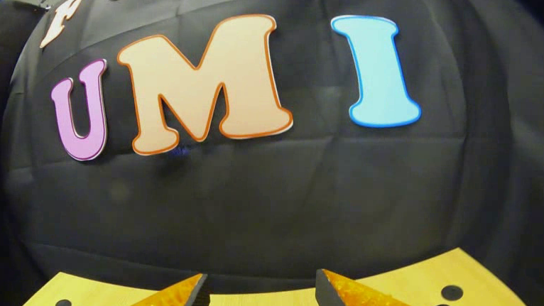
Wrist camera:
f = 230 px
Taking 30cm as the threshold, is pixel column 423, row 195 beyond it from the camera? Yes
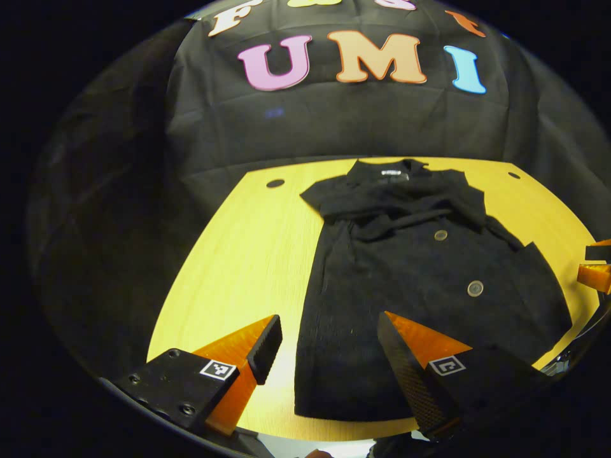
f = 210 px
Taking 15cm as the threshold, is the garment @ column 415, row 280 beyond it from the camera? Yes
